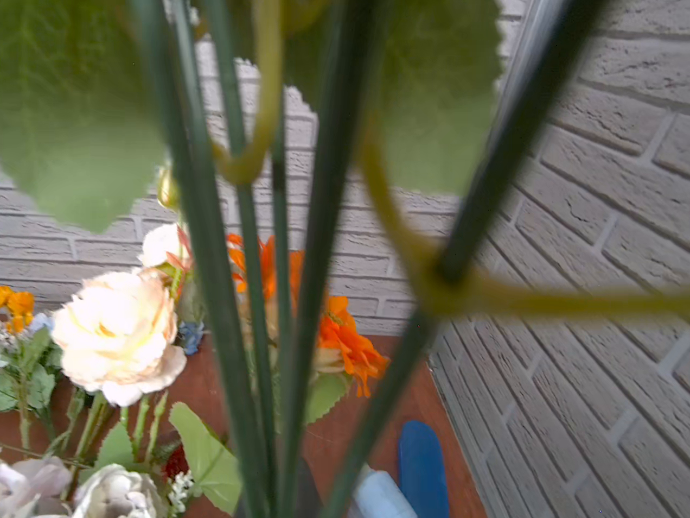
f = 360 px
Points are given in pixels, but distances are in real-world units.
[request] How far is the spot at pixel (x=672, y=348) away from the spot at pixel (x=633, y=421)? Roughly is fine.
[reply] That's roughly 8 centimeters.
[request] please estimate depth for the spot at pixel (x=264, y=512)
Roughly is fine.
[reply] It's 7 centimeters away.
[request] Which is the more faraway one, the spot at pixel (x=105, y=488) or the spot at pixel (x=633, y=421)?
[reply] the spot at pixel (x=633, y=421)
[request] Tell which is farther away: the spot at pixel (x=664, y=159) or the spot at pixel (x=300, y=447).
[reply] Looks like the spot at pixel (x=664, y=159).
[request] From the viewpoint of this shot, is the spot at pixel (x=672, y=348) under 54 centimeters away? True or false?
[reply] true
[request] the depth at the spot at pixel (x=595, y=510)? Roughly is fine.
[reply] 41 centimeters.
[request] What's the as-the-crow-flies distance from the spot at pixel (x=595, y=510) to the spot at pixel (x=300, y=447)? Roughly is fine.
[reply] About 47 centimeters, straight-line.
